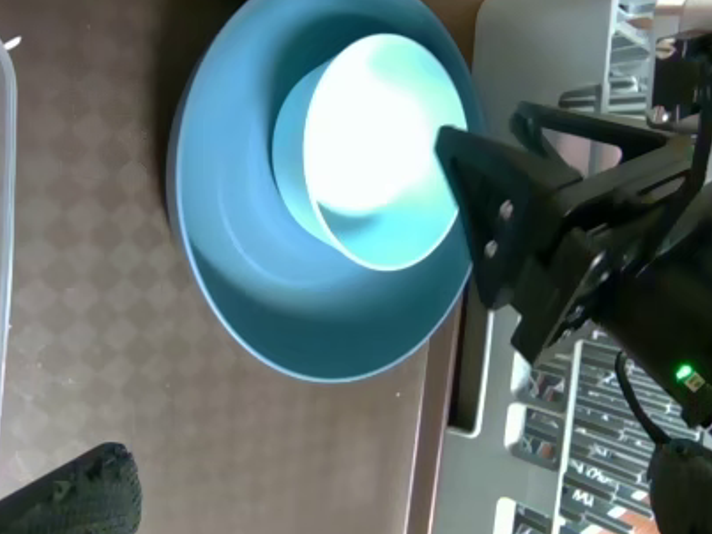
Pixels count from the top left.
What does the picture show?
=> A light blue cup sits inside a larger blue bowl on a brown checkered surface, with black robotic hardware nearby.
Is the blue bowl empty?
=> No, there is a light blue cup inside it.
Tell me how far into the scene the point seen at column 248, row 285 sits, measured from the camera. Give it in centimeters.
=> 30.6 cm.
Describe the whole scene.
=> A blue bowl holding a lighter blue cup rests on a brown surface with a checkered pattern. On the right, a black mechanical device with a small green light extends over a grey area with metal grilles. A dark fingertip shows at the bottom left, and the edge of a pale, translucent object is at the left.
